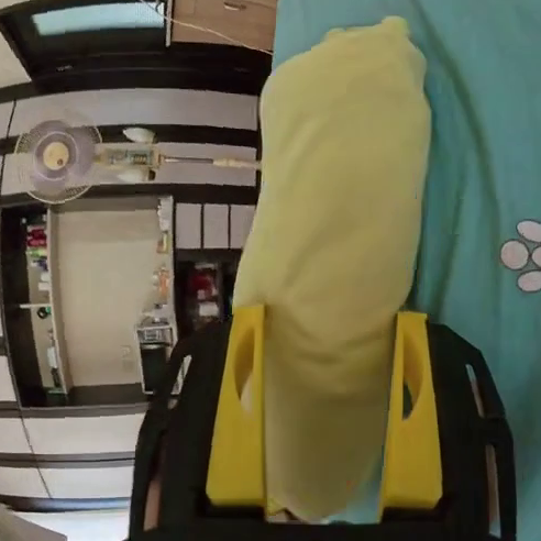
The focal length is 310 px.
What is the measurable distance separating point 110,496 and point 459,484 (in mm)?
3287

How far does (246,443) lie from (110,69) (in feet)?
9.97

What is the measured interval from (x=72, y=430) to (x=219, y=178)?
8.007 feet

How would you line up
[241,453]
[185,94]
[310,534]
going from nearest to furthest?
1. [310,534]
2. [241,453]
3. [185,94]

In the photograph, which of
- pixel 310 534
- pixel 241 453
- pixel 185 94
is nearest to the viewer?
pixel 310 534

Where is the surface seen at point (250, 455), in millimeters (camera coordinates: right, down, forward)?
(-6, 42, 63)

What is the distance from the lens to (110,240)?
99.28 inches

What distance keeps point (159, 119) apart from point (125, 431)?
2.58 m

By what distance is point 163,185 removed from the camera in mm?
2355

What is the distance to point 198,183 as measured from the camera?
2434 mm

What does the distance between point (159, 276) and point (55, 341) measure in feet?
3.57

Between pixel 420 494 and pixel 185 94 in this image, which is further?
pixel 185 94

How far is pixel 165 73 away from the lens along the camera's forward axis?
2.28 metres

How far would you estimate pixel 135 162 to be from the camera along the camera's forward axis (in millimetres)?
1652

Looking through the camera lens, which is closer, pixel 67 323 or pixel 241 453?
pixel 241 453

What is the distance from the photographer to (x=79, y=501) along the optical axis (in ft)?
6.73

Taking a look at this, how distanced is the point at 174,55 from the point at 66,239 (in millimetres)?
1745

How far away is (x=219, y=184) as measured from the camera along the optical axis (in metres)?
2.48

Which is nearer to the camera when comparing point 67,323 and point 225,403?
point 225,403

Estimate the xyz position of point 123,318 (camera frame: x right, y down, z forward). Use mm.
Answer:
(-1324, 392, 2592)

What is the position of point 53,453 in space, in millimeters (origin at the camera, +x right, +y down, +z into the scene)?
(-1981, 1495, 2038)

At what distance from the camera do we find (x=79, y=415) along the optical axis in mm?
2139

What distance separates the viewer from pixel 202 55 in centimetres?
220.9
